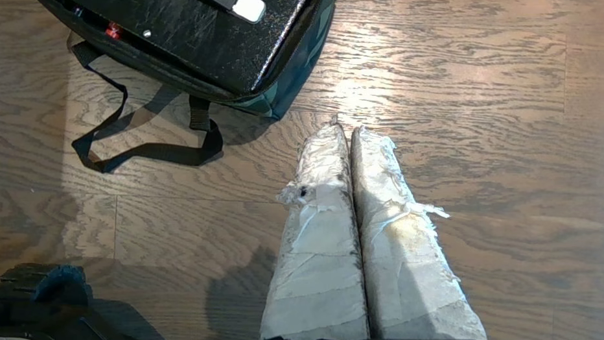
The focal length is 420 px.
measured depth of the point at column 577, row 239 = 57 centimetres.
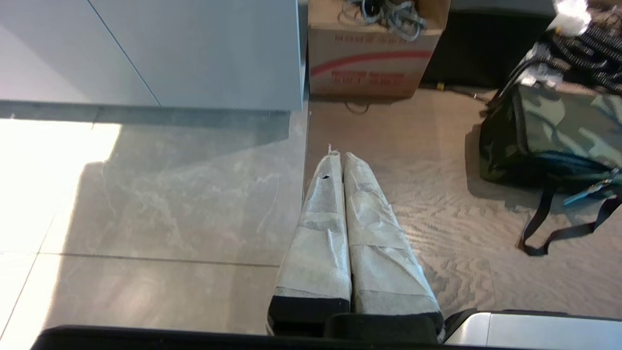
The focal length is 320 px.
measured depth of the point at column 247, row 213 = 76 centimetres.
